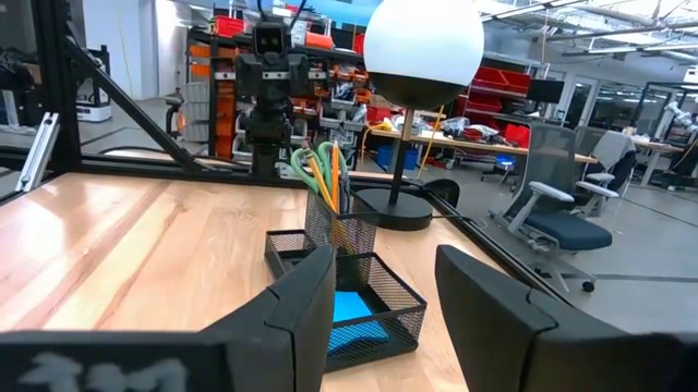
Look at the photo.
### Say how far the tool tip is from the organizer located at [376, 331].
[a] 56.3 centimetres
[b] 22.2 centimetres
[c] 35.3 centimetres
[b] 22.2 centimetres

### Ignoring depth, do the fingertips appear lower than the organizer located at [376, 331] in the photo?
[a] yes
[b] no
[b] no

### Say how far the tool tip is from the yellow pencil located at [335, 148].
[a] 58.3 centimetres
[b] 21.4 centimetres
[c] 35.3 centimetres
[c] 35.3 centimetres

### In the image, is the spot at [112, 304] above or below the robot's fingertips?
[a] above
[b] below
[b] below

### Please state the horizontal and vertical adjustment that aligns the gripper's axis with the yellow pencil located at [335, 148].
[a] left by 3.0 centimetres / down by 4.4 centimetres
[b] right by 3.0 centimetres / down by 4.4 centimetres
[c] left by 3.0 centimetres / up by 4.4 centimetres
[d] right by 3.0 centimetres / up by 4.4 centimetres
[a] left by 3.0 centimetres / down by 4.4 centimetres

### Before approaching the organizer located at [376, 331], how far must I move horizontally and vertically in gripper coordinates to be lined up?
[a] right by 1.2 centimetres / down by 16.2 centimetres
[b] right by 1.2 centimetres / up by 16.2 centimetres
[a] right by 1.2 centimetres / down by 16.2 centimetres

